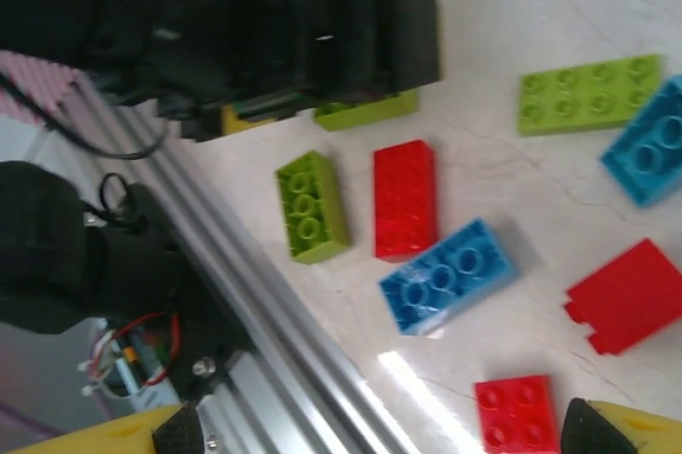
Input: Suppose a calibration error shifted a marker from the lime brick seen at (314, 206) to the blue brick seen at (450, 276). In which direction is the shift, left or right?
Output: Right
Input: Cutting away the image from the bottom up, is the square red brick seen at (521, 429) gone before the blue brick seen at (450, 276)?
Output: Yes
Input: Suppose the right side of the image were blacked out. Would the blue brick seen at (450, 276) be hidden?
Output: Yes
Input: Which should a helper touch first if told to work through the objects from left to right in this photo, the long red brick seen at (403, 198) or the square red brick seen at (521, 429)?
Output: The long red brick
Input: The square red brick seen at (521, 429) is not as close as the long red brick seen at (403, 198) to which side edge of the photo, right or left?
Output: Left
